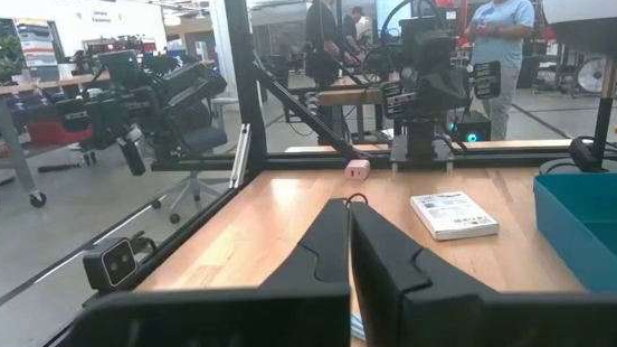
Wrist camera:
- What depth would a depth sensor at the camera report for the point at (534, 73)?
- Approximately 4.74 m.
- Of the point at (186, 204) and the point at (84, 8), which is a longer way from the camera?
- I think the point at (84, 8).
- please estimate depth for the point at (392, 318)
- 0.07 m.
